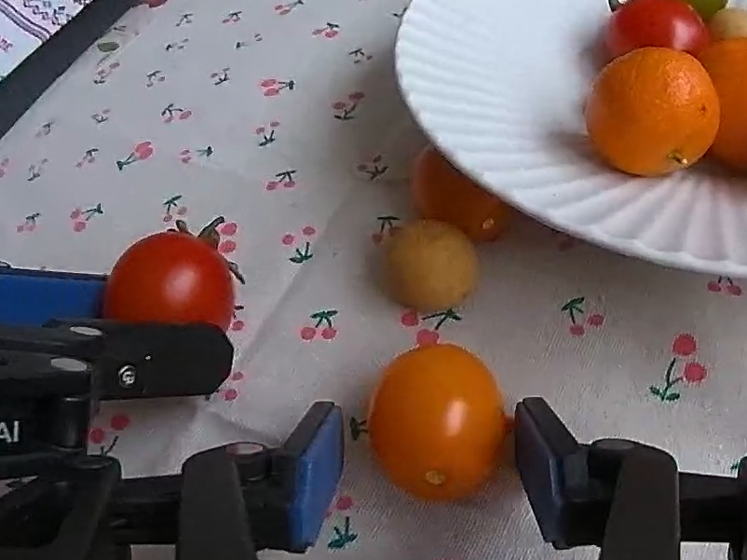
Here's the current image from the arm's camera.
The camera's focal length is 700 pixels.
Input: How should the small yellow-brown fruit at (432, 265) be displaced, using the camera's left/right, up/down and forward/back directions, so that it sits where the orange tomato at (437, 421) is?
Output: 0.000 metres to the right; 0.030 metres down; 0.053 metres back
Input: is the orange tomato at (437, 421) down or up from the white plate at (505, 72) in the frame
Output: down
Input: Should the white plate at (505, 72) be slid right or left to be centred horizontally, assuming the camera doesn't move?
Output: left
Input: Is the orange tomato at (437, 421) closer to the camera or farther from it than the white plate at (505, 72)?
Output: closer
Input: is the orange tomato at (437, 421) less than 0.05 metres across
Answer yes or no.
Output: yes
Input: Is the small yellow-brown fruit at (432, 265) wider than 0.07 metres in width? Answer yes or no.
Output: no
